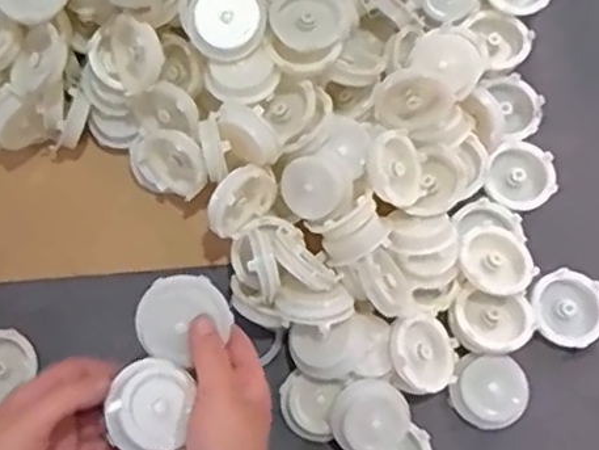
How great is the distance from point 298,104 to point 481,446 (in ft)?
0.982

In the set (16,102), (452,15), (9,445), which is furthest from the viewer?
(452,15)

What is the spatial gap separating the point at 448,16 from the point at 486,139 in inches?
4.98

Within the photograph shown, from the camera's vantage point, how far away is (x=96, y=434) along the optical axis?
1.498ft

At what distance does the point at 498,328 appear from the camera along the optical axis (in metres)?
0.601

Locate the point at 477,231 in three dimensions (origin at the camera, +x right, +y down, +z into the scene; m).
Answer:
(0.139, 0.005, 0.611)

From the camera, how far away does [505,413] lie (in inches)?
23.34

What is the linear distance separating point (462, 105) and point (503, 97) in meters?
0.061

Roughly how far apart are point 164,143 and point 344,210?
0.489ft

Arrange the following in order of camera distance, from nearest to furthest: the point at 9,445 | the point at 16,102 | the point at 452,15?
the point at 9,445 → the point at 16,102 → the point at 452,15

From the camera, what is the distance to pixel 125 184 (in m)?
0.657

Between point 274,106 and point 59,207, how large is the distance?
226 mm

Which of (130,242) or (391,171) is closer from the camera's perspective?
(391,171)

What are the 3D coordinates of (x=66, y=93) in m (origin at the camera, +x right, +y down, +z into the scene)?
(-0.191, -0.108, 0.590)

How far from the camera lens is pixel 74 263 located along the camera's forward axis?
0.668 metres

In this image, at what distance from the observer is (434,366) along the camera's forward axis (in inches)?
23.27

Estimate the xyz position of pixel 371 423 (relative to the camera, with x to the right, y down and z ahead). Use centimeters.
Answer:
(5.1, 14.4, 56.0)

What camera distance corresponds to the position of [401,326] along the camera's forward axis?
22.69 inches

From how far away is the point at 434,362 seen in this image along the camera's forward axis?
1.944ft

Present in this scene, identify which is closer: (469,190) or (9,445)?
(9,445)

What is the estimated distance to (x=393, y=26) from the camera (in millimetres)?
640

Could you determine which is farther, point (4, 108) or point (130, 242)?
point (130, 242)

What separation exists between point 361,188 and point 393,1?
0.544 ft
